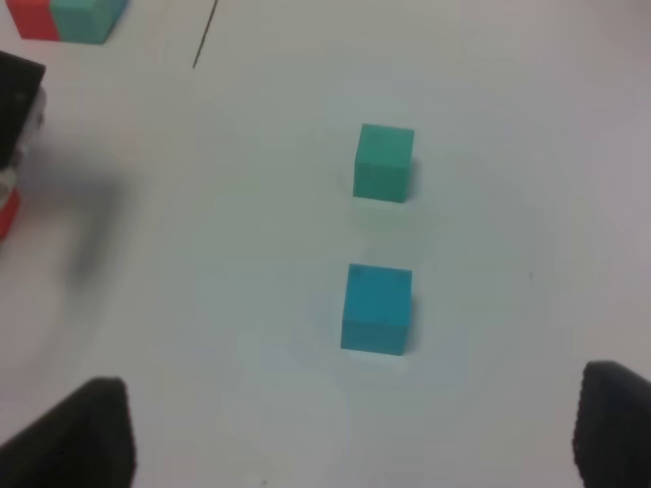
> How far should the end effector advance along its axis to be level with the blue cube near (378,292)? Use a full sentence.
Along the tool axis, the blue cube near (378,292) sits beyond the tool tip by 24.9 cm.
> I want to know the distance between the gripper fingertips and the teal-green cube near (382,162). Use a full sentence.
The distance separating the teal-green cube near (382,162) from the fingertips is 35.8 cm.
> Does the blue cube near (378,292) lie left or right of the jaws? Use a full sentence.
The side of the gripper that the blue cube near (378,292) is on is the right.
